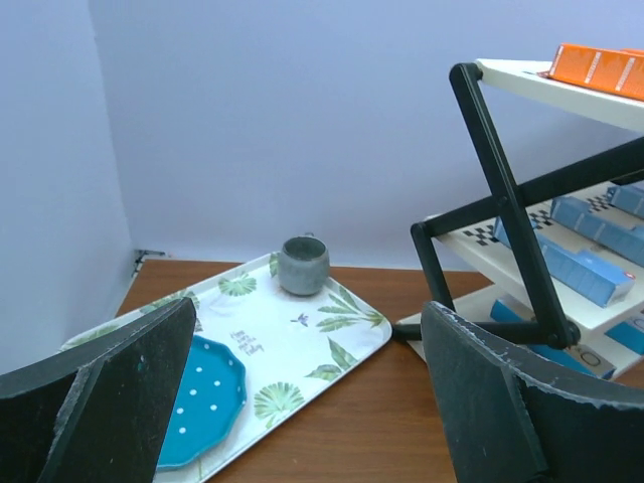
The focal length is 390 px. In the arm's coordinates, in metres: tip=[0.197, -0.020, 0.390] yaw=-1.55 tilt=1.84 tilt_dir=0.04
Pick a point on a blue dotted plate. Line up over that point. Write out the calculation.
Blue dotted plate: pixel (211, 396)
Spot straight below the gripper: below the picture
Offset right in the picture ≈ -0.112 m
Offset up in the picture ≈ 0.217 m
Picture right, in the arm's axes = (cos(yaw), sin(yaw)) = (cos(-1.55), sin(-1.55)) = (0.021, -1.000)
Picture up, in the arm's axes = (-sin(yaw), cos(yaw)) = (1.000, 0.021)
Move = offset right · picture right + offset up · picture up = -0.112 · (0.021, -1.000) + 0.217 · (1.000, 0.021) = (0.215, 0.117) m
Goal = tip + move = (0.197, -0.020) + (0.215, 0.117) = (0.412, 0.097) m
Length of the move = √(0.215² + 0.117²) = 0.245 m
Lined up to begin with (within 0.02 m)? 0.245 ≥ 0.02, so no
